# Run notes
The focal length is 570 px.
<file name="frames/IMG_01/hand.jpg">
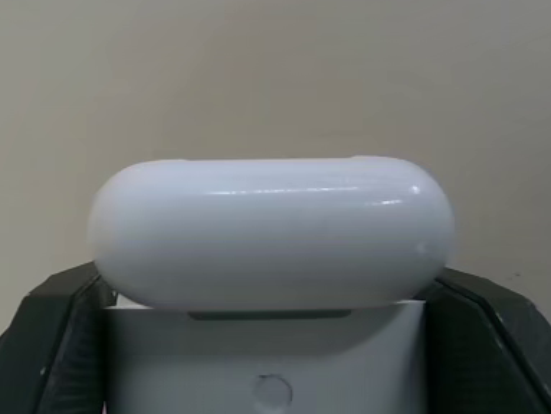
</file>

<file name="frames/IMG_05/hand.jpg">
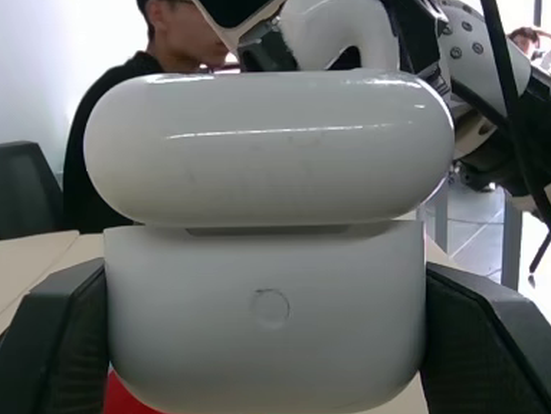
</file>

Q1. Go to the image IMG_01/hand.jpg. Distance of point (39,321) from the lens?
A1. 7.0 centimeters.

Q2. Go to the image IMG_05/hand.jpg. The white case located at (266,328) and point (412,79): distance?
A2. 4.3 centimeters.

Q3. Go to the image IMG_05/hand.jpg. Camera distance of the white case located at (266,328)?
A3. 8.4 centimeters.

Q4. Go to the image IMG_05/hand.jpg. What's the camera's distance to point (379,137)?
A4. 8.1 centimeters.

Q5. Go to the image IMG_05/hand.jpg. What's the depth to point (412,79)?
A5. 8.9 centimeters.

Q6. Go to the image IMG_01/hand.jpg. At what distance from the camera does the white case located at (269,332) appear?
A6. 8.1 centimeters.

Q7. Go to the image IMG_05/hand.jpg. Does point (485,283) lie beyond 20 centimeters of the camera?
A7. No.

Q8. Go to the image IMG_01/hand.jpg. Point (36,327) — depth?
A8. 6.9 centimeters.

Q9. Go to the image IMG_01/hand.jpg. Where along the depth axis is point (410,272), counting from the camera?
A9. 7.4 centimeters.

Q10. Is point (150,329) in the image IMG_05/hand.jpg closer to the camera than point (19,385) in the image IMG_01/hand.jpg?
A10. No.

